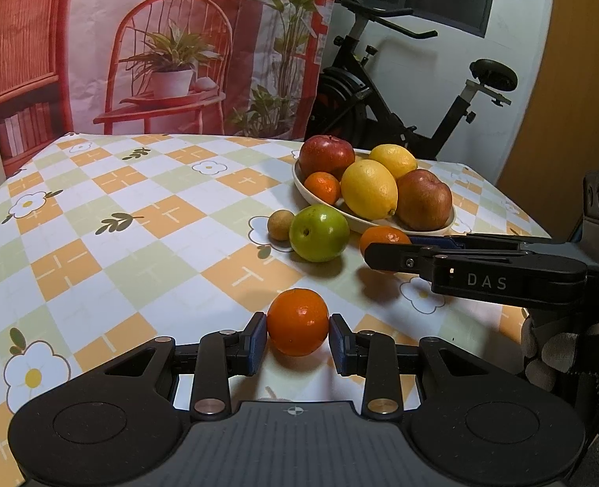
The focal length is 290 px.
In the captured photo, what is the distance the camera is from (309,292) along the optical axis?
14.8 centimetres

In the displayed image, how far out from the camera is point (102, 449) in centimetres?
3.7

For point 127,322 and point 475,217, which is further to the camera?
point 475,217

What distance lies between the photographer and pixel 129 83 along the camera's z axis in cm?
60.4

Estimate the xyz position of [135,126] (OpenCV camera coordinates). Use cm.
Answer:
(-47.3, -34.1, 69.9)

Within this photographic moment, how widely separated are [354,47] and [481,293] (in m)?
1.38

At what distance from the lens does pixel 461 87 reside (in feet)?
3.60

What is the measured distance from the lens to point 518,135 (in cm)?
64.2

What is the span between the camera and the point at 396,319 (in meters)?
0.20

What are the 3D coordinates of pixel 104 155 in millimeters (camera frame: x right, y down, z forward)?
(-280, -129, 337)

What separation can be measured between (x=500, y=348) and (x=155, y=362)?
0.24 metres

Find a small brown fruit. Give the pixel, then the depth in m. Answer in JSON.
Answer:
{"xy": [281, 225], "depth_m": 0.238}

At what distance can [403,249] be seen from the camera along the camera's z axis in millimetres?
172

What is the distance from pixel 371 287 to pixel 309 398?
0.350 feet

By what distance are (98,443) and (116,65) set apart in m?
0.83

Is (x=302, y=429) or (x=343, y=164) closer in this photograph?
(x=302, y=429)

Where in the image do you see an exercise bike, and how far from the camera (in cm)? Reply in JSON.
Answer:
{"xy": [362, 81], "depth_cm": 117.2}

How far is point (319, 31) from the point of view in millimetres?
1018

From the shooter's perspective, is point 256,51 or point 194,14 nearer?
point 194,14
